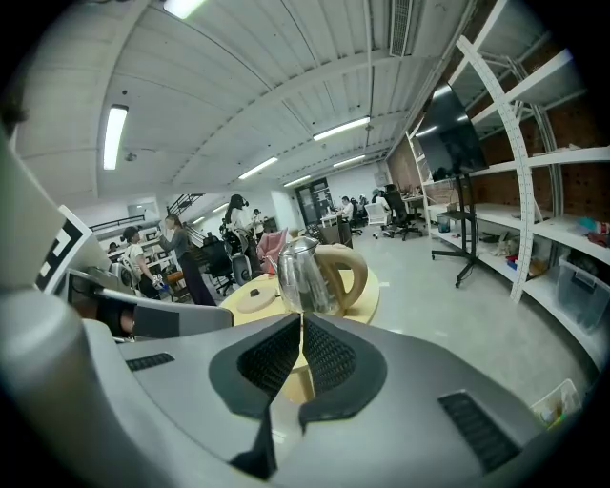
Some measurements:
> Give me the range from the camera to the surface at 253,159. (in feet) A rough figure will do.
12 ft
> depth of the kettle at 307,277
(in feet) A rough figure will do.
1 ft
> What is the depth value of the surface at 426,224? (in feet) A rough figure will do.
10 ft
> Give me the range from the camera to the surface at 324,213. (in feet) A rough figure will do.
17 ft
> I want to know how far the surface at 200,162 is from the camera. (in feet) A rough figure will do.
9 ft
> What depth would a depth sensor at the camera report for the surface at 435,266? (in feet) A rough figure will do.
5 ft
> is the camera less than 0.15 ft away from the surface at 207,311
no
